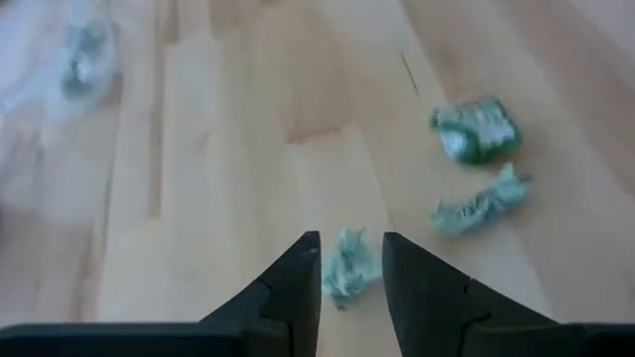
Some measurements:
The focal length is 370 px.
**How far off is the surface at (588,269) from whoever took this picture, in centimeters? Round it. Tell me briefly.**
The surface at (588,269) has a depth from the camera of 13 cm.

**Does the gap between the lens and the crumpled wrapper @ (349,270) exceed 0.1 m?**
yes

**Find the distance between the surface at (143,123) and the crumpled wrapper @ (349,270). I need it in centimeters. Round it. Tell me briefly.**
The real-world distance between the surface at (143,123) and the crumpled wrapper @ (349,270) is approximately 20 cm.

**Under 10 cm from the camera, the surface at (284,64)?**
no

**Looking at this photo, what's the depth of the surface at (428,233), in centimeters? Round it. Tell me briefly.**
From where the picture was taken, the surface at (428,233) is about 16 cm away.

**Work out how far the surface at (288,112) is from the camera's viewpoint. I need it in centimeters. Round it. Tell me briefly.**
The camera is separated from the surface at (288,112) by 22 cm.

